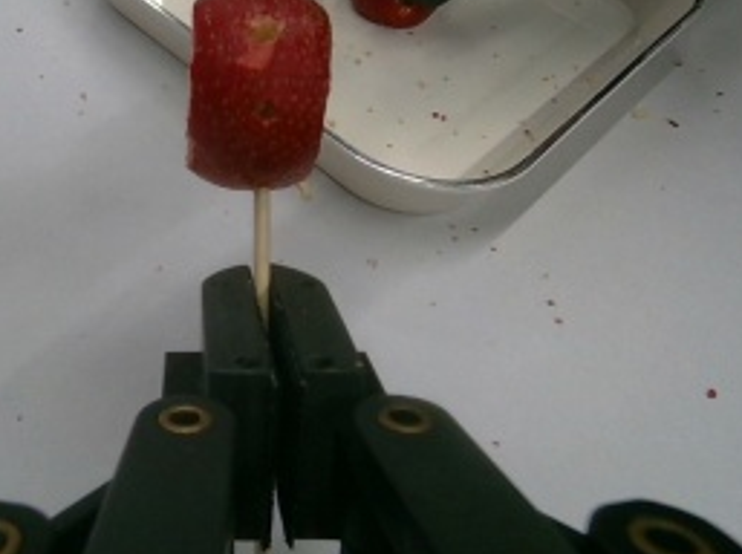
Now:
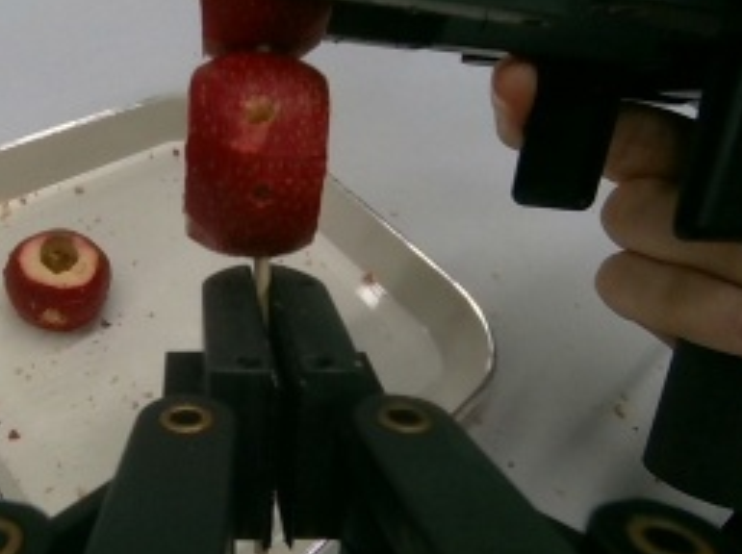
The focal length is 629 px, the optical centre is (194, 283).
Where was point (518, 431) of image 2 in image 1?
[719, 70]
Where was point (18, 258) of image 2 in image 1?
out of view
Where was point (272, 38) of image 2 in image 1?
moved
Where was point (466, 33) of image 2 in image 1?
moved
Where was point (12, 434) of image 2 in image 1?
hidden
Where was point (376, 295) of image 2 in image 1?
out of view
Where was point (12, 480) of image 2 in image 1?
hidden
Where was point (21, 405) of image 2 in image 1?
hidden
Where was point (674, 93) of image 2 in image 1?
moved
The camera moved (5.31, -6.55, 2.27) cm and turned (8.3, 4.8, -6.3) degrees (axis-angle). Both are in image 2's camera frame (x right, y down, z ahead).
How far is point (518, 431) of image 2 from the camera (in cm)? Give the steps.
Same point in image 1: (719, 70)
Lens distortion: small
Corrected for the turn = (719, 70) rotated by (-8.3, -4.8, 6.3) degrees = (635, 227)
Parallax in y = 227 - 431 = -204 px
Pixels from centre = 227 - 283 = -56 px
Depth = (focal length · move down - pixels from centre · move ahead) / parallax = (629 · (-6.55) - (-56) · 2.27) / (-204) = (-4119.95 - (-127.12)) / (-204) = -3992.83 / (-204) = 19.6 cm
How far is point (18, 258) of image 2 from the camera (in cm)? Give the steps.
Same point in image 1: out of view, so can't triangulate
Depth by eye ≈ 17.1 cm
